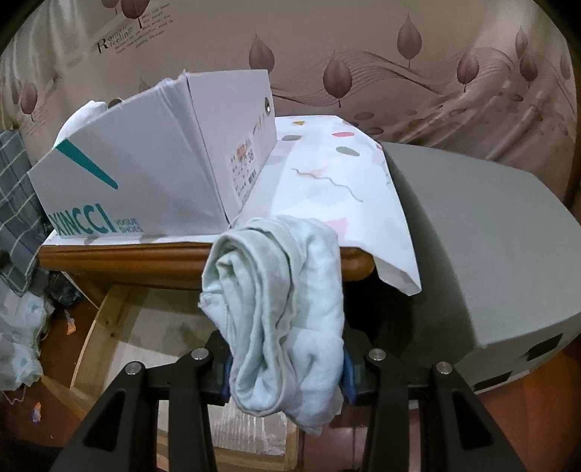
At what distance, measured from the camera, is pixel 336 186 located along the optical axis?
0.653 ft

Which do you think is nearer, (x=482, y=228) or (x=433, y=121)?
(x=482, y=228)

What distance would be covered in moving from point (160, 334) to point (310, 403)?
0.36 meters

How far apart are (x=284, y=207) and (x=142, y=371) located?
0.15 meters

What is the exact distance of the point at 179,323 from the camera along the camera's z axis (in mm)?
344

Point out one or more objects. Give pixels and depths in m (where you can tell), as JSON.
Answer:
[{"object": "patterned cloth", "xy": [329, 191], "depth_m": 0.193}, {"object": "leaf-print curtain", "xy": [367, 45]}, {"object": "grey XINCCI shoe box", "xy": [141, 176], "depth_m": 0.131}]

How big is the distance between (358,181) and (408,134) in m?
0.29

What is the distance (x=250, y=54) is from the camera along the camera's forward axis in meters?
0.34

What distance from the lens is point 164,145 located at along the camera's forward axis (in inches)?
4.66

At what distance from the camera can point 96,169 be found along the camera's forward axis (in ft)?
0.41

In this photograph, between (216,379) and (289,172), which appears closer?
(216,379)

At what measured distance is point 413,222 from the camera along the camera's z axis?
0.775 ft

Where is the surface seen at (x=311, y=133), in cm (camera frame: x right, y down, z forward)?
(3.3, -16.0, 33.7)

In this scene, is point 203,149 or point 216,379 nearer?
point 216,379

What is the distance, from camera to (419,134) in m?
0.37

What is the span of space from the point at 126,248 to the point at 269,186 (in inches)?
5.64

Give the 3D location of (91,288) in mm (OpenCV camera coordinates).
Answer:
(-353, 87, 289)

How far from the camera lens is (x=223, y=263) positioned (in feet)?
0.29
